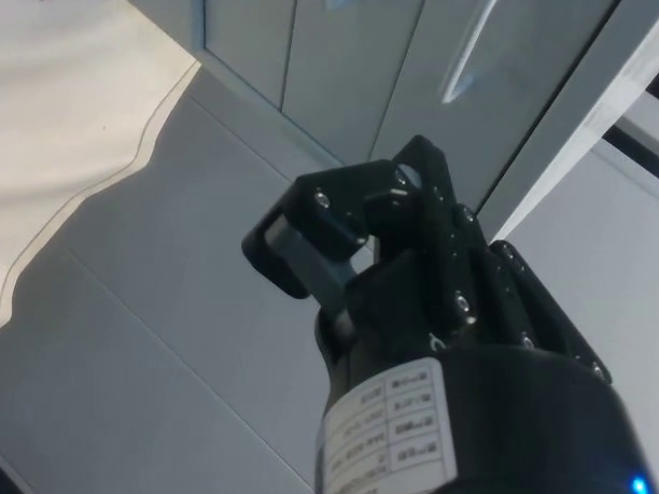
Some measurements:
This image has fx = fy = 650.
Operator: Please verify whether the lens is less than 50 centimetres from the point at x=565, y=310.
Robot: no
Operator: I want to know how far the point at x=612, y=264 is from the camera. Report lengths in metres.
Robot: 1.106 metres
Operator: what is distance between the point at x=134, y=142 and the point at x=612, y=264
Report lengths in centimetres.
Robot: 82.0 centimetres
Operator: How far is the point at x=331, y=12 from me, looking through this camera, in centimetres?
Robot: 36.1 centimetres
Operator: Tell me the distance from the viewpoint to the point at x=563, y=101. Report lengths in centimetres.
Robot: 29.2 centimetres
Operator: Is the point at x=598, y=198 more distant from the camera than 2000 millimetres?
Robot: no
